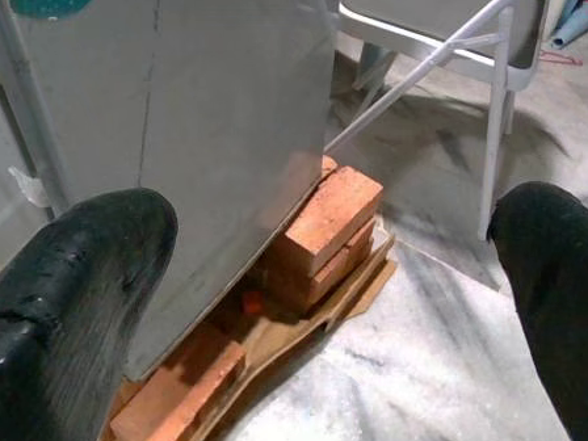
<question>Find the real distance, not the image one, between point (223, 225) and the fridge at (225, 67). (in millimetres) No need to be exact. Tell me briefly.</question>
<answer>Between point (223, 225) and the fridge at (225, 67), the distance is 216mm.</answer>
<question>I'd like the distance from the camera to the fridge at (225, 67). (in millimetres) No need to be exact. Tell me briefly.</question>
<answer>From where the picture was taken, the fridge at (225, 67) is about 504mm away.</answer>
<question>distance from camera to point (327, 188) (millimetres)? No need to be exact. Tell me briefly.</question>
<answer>The z-distance from the camera to point (327, 188) is 903mm.</answer>
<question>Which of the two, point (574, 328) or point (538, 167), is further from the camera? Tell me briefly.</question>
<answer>As for point (574, 328) and point (538, 167), the farther away is point (538, 167).</answer>
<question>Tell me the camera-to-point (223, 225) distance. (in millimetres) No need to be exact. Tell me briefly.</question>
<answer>The depth of point (223, 225) is 655mm.</answer>
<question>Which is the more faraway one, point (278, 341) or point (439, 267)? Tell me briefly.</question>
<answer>Comparing how far point (278, 341) and point (439, 267) are from the camera, the farther is point (439, 267).</answer>
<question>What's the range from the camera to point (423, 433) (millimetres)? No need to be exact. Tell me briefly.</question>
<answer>Along the camera's viewing axis, point (423, 433) is 844mm out.</answer>
